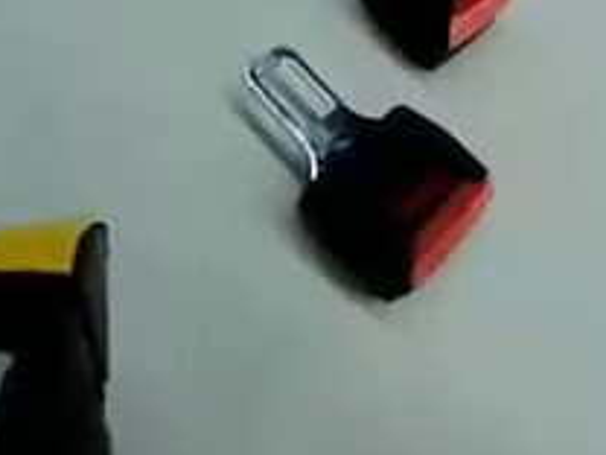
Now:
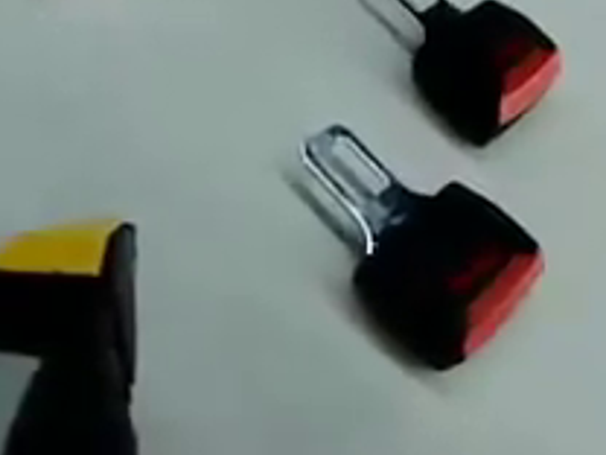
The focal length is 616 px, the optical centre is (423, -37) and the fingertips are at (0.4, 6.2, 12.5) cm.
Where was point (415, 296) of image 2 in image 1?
[361, 222]
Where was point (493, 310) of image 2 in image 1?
[442, 238]
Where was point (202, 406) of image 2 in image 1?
[153, 349]
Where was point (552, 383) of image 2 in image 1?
[502, 316]
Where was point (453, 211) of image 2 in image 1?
[400, 135]
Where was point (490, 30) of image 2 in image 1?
out of view
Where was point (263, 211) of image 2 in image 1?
[207, 138]
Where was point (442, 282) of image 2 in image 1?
[390, 209]
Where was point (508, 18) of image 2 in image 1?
out of view
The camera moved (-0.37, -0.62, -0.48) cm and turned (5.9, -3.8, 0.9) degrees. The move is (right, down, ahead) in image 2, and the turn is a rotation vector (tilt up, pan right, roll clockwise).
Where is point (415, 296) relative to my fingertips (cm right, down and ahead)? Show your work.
Same point in image 1: (361, 222)
Lens distortion: too large to triangulate
Depth ≈ 16.7 cm
Right of the camera ≈ -0.3 cm
Down from the camera ≈ 10.1 cm
Offset = (right, down, depth) - fingertips = (-0.3, 10.1, 16.7) - (0.4, 6.2, 12.5) = (-0.7, 3.9, 4.2) cm
Between the fingers? no
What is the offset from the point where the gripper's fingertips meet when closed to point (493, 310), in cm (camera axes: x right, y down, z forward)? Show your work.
Same point in image 1: (442, 238)
Lens distortion: too large to triangulate
Depth ≈ 16.9 cm
Right of the camera ≈ 2.2 cm
Down from the camera ≈ 10.8 cm
Offset = (right, down, depth) - fingertips = (2.2, 10.8, 16.9) - (0.4, 6.2, 12.5) = (1.8, 4.6, 4.4) cm
Between the fingers? no
